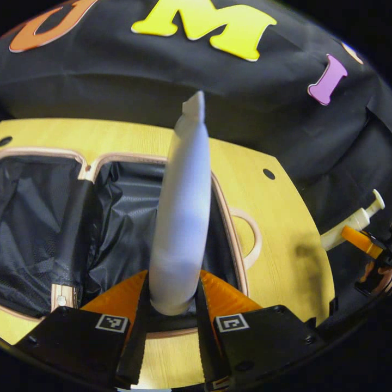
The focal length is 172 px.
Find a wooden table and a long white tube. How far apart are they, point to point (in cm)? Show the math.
Wooden table: at (296, 261), depth: about 32.3 cm
Long white tube: at (184, 212), depth: about 8.9 cm
Gap across the image: about 33.9 cm
Depth gap = 32.3 - 8.9 = 23.4 cm
Distance = sqrt(gap across the image^2 + depth gap^2) = sqrt(33.9^2 + 23.4^2) = 41.2 cm
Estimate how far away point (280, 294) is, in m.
0.26
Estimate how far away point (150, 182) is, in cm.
31.7
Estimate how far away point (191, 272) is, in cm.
9.4
